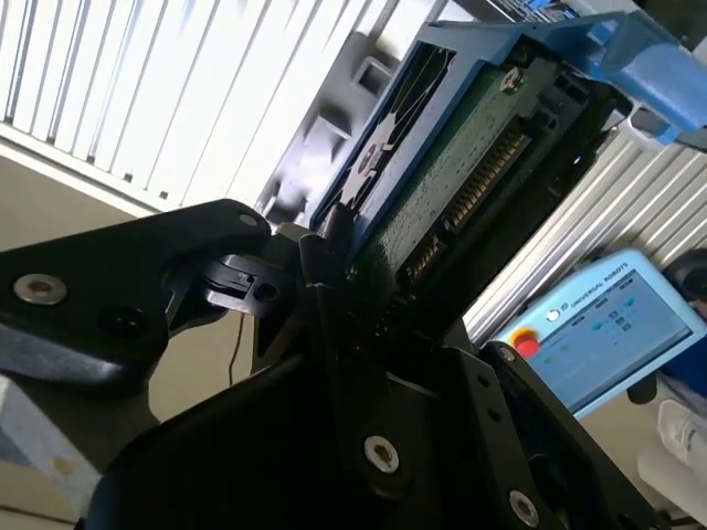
Distance of the spot at pixel (346, 315) from camera < 5 cm?
no
Does the spot at pixel (355, 412) or the spot at pixel (74, 61) sit farther from the camera?
spot at pixel (74, 61)
Can you estimate how far the spot at pixel (355, 412) is from the spot at pixel (42, 155) (cm)? Leave out the unit.
54.0
